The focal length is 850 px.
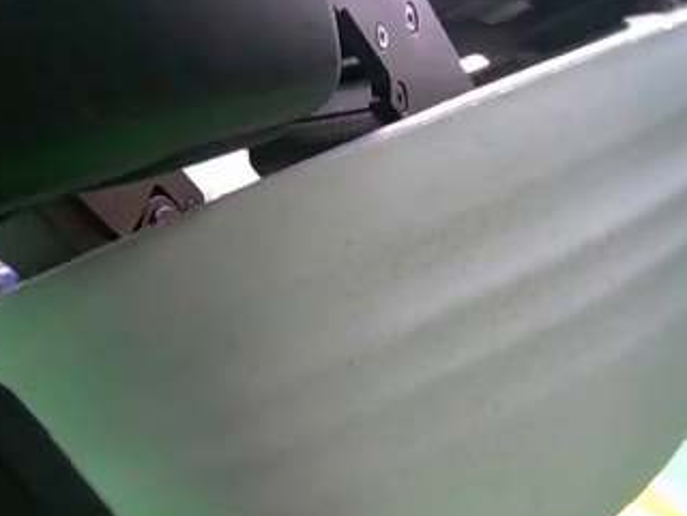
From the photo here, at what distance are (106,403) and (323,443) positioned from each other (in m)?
0.024

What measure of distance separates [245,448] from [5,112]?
48mm

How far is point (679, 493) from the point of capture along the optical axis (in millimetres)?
601

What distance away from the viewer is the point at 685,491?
1.967ft

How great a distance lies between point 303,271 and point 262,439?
0.063ft

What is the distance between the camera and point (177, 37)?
6.2cm

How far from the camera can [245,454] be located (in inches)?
3.60

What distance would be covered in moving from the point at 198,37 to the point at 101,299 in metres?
0.034

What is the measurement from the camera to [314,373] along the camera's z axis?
89mm

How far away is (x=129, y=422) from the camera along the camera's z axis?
0.091m

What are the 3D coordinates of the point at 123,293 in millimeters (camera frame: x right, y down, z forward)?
(-22, 4, 87)

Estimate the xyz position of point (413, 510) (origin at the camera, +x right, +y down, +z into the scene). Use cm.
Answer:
(0.8, 3.0, 9.8)

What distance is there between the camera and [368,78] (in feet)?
0.375

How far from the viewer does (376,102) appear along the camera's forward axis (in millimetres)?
115

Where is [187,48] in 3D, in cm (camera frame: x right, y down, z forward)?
(-1.1, -1.5, 6.3)

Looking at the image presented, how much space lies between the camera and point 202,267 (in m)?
0.085
